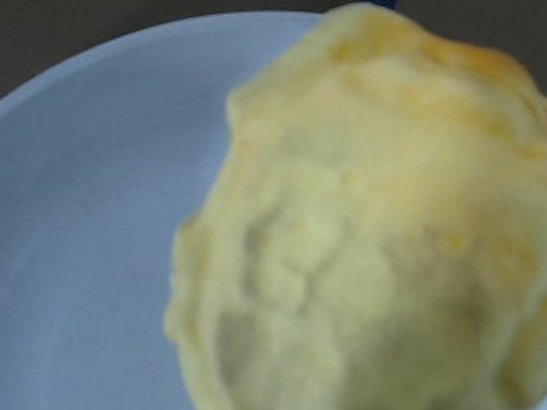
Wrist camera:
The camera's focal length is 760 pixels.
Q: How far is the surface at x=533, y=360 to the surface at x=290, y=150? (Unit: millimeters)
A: They're about 58 mm apart.
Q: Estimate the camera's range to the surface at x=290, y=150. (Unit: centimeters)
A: The depth is 14.3 cm.
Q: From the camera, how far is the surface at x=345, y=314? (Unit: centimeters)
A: I'd estimate 13.2 cm.
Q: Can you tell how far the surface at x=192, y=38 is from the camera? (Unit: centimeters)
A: Looks like 17.9 cm.
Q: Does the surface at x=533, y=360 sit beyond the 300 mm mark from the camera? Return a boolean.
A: false
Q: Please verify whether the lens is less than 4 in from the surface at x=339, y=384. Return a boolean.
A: false
